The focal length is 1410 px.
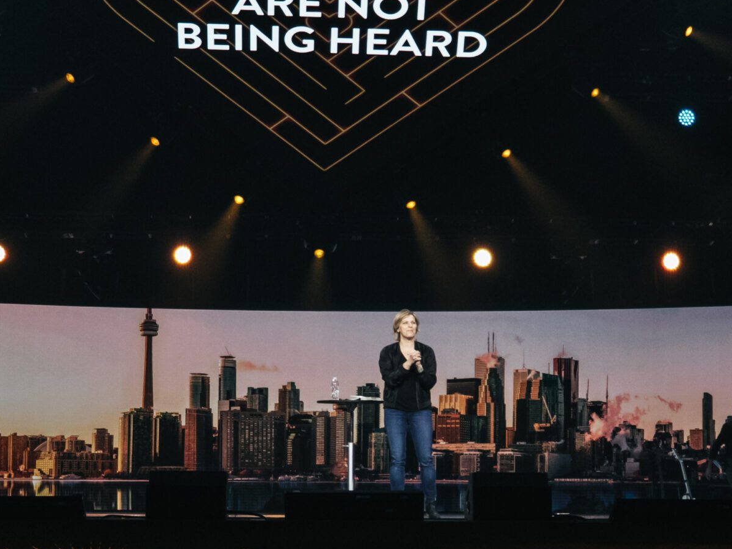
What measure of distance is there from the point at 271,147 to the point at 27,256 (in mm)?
6000

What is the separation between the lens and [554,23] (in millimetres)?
11367

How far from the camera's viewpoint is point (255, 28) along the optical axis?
11.4 meters

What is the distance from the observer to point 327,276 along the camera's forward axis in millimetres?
16645

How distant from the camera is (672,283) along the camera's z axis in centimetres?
1668

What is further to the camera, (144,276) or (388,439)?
(144,276)

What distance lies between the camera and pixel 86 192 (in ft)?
50.4

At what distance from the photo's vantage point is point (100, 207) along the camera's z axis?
50.6ft

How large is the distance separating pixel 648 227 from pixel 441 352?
320 cm

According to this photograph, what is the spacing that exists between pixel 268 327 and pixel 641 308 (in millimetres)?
4482

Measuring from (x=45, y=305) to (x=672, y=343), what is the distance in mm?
7510

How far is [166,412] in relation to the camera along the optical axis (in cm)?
1672

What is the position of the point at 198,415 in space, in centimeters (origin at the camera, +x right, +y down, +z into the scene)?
(-198, 167, 1668)

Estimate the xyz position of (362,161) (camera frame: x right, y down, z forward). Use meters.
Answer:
(-0.02, -0.92, 11.52)

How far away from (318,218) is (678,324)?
4727mm

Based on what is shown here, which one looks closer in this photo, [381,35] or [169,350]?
[381,35]

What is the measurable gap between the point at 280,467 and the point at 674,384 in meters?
4.79

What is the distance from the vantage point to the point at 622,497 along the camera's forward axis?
10.6 metres

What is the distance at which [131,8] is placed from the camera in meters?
11.3

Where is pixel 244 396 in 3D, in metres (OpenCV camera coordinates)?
(-1.45, 1.46, 16.82)
